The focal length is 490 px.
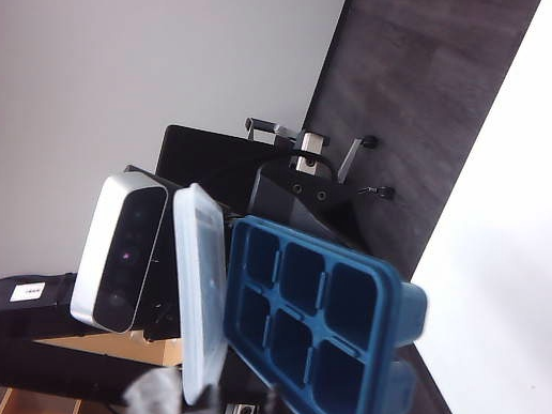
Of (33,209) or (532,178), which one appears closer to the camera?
(532,178)

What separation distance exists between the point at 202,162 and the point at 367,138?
85.3 cm

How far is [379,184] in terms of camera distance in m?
2.050

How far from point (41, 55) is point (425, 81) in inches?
77.03

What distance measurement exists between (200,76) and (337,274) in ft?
8.972

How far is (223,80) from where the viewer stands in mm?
2809

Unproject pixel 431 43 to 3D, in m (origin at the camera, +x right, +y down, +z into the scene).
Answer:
(0.608, -0.640, 1.891)

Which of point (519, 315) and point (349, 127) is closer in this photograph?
point (519, 315)

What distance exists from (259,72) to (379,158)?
42.52 inches

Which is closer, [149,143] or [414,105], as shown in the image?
[414,105]

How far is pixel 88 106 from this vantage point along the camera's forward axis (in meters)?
2.719

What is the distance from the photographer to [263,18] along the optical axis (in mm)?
2707

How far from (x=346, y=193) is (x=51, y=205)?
2.991 metres

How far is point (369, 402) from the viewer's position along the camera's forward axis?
0.158 meters

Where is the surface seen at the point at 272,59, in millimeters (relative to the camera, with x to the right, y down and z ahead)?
(-22, -858, 2819)

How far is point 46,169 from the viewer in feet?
9.278

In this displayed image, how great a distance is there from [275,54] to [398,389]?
2806mm

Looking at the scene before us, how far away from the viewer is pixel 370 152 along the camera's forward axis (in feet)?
7.234

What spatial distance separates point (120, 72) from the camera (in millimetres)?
2674

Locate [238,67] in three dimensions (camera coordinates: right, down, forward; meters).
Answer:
(-0.218, -0.801, 2.798)

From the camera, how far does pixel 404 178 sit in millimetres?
1855

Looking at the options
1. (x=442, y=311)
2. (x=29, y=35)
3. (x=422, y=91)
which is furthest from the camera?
(x=29, y=35)

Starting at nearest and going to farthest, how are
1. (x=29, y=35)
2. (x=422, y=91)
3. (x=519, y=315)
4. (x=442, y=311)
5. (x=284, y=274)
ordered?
1. (x=284, y=274)
2. (x=519, y=315)
3. (x=442, y=311)
4. (x=422, y=91)
5. (x=29, y=35)
